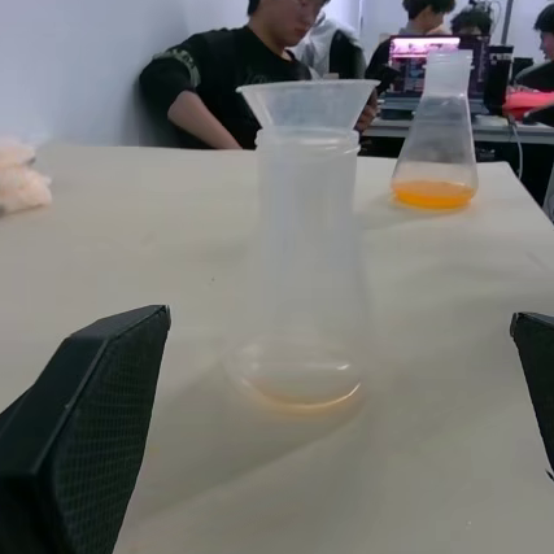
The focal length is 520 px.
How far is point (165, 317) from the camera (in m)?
0.103
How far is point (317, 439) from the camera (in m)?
0.234
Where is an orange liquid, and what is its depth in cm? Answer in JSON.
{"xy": [418, 193], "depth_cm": 52.3}
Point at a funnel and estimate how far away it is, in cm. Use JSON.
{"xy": [321, 110], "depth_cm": 20.3}
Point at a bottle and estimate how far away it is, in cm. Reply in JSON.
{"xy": [436, 174], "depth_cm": 50.5}
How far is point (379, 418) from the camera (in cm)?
24.8
